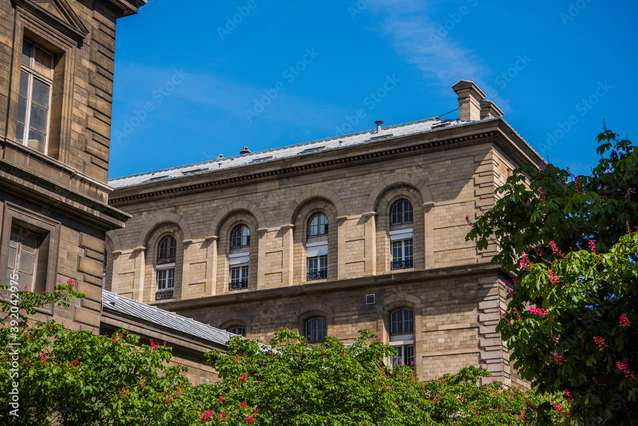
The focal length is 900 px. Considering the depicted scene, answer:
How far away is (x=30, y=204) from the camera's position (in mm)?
21328

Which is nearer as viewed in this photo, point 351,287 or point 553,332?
point 553,332

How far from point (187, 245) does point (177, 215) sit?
1.95 metres

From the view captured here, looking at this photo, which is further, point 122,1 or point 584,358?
point 122,1

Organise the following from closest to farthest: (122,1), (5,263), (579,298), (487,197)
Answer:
(579,298)
(5,263)
(122,1)
(487,197)

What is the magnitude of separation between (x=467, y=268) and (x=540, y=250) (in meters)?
25.9

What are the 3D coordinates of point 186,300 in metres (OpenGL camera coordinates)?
(-7.15, -4.72, -48.59)

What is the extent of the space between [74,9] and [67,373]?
1168cm

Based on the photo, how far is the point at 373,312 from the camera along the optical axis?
43906 millimetres

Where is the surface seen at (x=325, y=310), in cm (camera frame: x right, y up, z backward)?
(34, -486, -4509)

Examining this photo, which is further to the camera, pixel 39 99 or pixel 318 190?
pixel 318 190

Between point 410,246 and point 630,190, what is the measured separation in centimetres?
2894

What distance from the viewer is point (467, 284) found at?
4244 centimetres

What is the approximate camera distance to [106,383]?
1617cm

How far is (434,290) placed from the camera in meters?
43.0

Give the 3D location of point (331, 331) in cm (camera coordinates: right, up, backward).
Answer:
(62, -588, -4459)

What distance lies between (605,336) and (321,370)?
10036 mm

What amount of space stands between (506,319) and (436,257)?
2791cm

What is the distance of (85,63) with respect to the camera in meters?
23.8

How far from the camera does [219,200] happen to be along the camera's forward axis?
50.0 metres

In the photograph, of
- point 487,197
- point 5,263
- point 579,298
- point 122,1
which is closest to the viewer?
point 579,298

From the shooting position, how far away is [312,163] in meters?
47.6

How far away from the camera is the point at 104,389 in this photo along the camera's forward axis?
1616 cm
